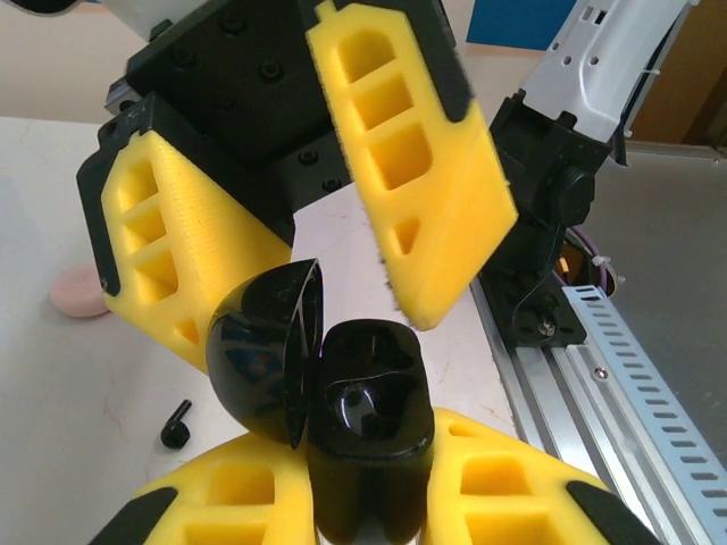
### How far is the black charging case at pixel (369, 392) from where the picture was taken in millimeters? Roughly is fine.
80 mm

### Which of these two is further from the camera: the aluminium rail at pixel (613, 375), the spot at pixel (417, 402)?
the aluminium rail at pixel (613, 375)

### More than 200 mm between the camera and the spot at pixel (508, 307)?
yes

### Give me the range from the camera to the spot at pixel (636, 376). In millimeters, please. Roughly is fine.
342 mm

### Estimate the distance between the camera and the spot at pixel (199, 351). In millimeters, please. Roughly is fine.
93 mm

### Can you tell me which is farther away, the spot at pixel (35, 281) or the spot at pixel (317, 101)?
the spot at pixel (35, 281)

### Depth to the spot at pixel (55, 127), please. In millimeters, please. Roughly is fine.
551 mm

